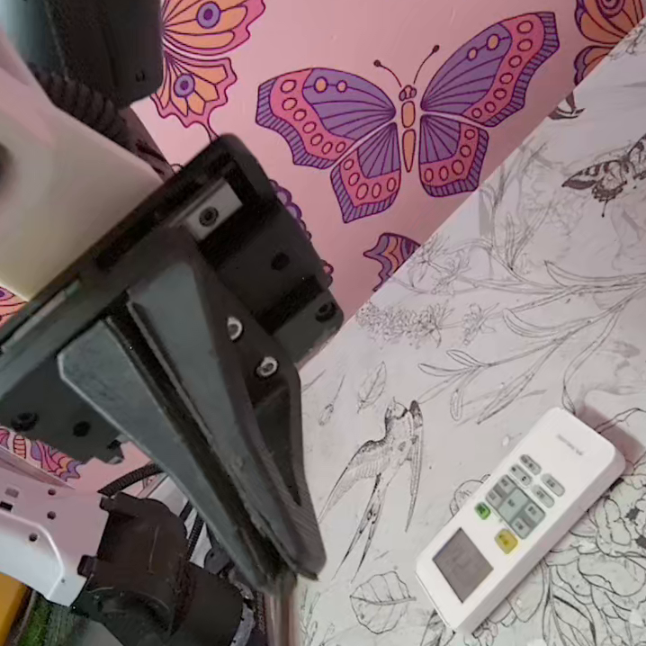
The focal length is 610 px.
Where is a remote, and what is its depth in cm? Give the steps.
Location: (563, 465)
Endpoints: (433, 600), (595, 431)
Size in the image = √((595 − 433)² + (600 − 431)²) = 234 px
Real size ≈ 12.9 cm
Distance = focal length × real size / size in the image = 610 × 12.9 / 234 = 33.6 cm
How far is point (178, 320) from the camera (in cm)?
15.1
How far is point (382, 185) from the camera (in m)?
0.649
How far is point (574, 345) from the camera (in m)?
0.401
